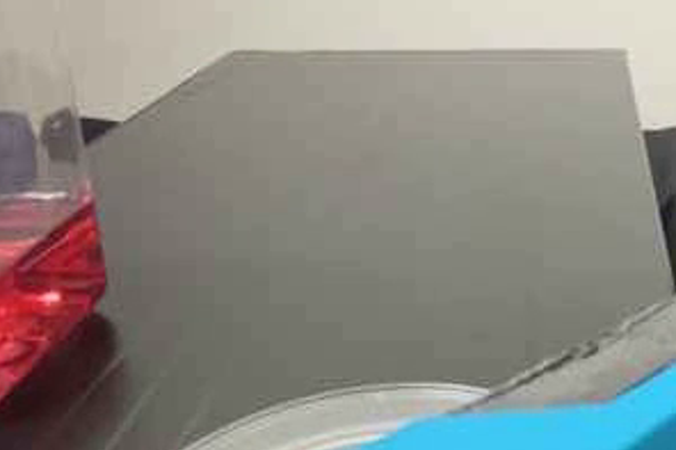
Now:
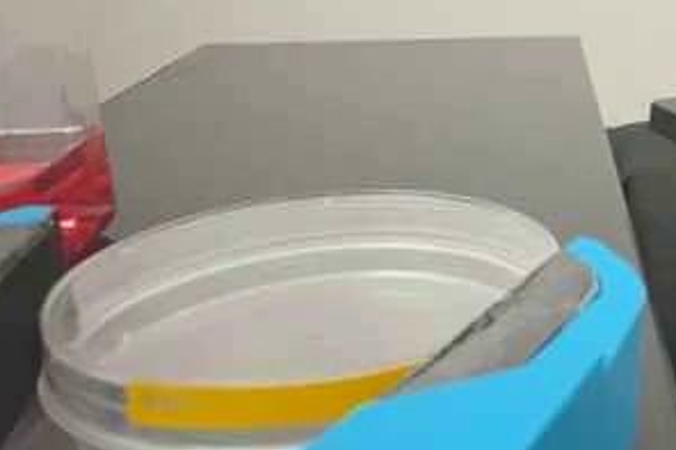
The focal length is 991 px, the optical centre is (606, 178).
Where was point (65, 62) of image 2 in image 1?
[49, 121]
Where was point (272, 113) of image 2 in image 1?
[297, 143]
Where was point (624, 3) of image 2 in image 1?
out of view
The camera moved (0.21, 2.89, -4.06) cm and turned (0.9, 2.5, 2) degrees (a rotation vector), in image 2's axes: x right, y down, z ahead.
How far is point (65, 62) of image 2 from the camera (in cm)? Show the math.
In image 1: (49, 121)
Lens distortion: small
With the camera's turn undone = (49, 121) rotated by (-0.9, -2.5, -2) degrees = (-10, 156)
Shift in y = 156 - 62 = 94 px
Pixels from centre = 156 - 178 = -22 px
Depth = (focal length * move down - pixels from centre * move ahead) / shift = (991 * 2.89 - (-22) * (-4.06)) / 94 = (2863.99 - 89.32) / 94 = 2774.67 / 94 = 29.5 cm
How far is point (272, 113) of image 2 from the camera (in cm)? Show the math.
In image 1: (297, 143)
Lens distortion: small
With the camera's turn undone = (297, 143) rotated by (-0.9, -2.5, -2) degrees = (248, 170)
Shift in y = 170 - 113 = 57 px
Pixels from centre = 170 - 178 = -8 px
Depth = (focal length * move down - pixels from centre * move ahead) / shift = (991 * 2.89 - (-8) * (-4.06)) / 57 = (2863.99 - 32.48) / 57 = 2831.51 / 57 = 49.7 cm
